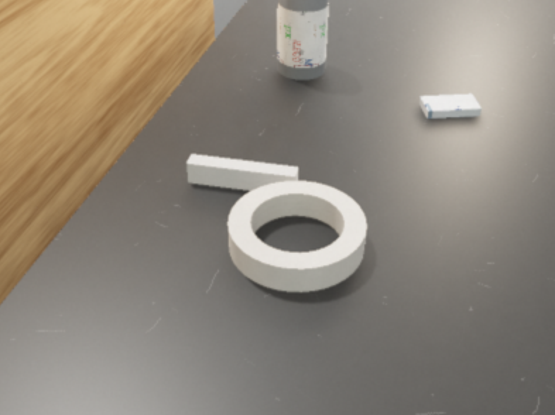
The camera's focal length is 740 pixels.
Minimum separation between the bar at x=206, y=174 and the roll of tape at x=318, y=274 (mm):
10 mm
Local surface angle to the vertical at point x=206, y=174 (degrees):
0°
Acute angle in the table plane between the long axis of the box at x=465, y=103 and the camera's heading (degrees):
83°
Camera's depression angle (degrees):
38°
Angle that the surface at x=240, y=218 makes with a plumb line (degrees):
90°
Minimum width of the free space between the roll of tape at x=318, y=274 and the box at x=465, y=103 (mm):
190 mm
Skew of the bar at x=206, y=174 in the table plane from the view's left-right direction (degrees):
11°
